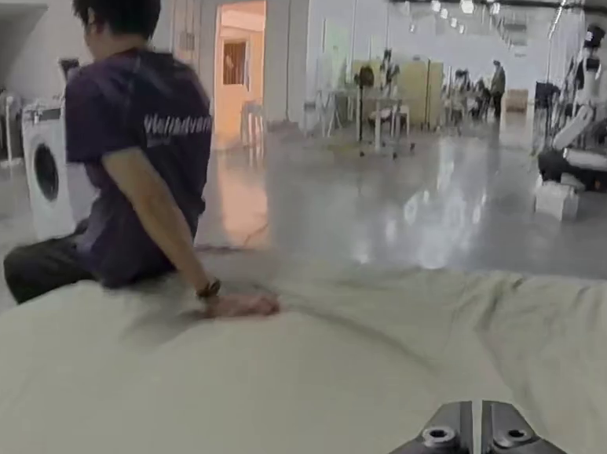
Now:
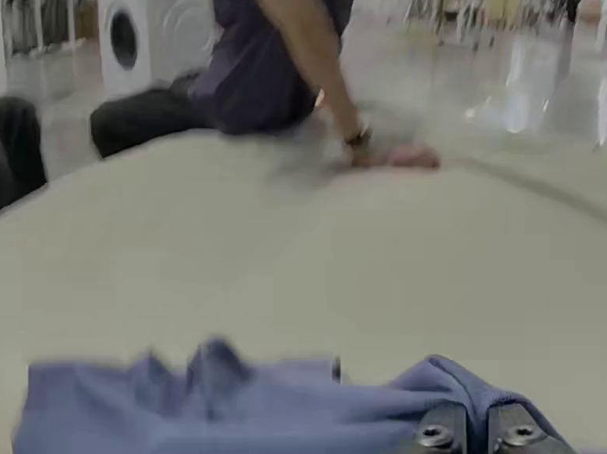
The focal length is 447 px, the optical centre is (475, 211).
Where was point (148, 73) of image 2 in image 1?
[69, 206]
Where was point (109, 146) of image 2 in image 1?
[20, 290]
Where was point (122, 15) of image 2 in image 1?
[43, 148]
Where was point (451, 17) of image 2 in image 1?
[373, 126]
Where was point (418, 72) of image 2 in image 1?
[337, 187]
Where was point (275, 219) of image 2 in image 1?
[124, 372]
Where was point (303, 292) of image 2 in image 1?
[129, 438]
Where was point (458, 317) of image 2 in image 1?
out of view
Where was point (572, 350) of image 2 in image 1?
out of view
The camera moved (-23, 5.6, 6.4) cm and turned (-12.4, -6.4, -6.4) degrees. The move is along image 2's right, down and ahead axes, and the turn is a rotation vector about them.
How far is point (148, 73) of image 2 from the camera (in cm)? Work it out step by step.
Match in image 1: (69, 206)
Lens distortion: too large to triangulate
Estimated depth: about 179.5 cm
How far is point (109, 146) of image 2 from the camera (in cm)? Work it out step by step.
Match in image 1: (20, 290)
Lens distortion: too large to triangulate
Estimated depth: about 81.7 cm
